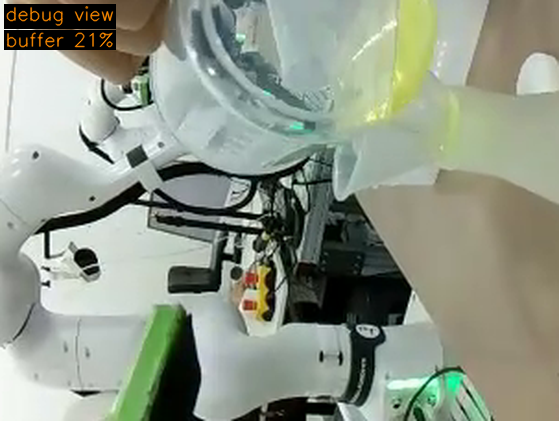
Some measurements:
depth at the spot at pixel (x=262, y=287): 2.3 m.
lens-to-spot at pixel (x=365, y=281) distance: 2.4 m.
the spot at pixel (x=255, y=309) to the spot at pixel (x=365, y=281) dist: 0.4 m.
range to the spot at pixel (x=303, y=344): 1.0 m.
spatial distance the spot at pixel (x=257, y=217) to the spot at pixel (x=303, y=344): 1.6 m.
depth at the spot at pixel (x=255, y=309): 2.3 m.
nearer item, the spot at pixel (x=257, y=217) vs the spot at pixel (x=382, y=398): The spot at pixel (x=382, y=398).
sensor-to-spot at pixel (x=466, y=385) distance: 0.9 m.
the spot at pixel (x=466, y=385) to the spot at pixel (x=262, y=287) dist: 1.4 m.
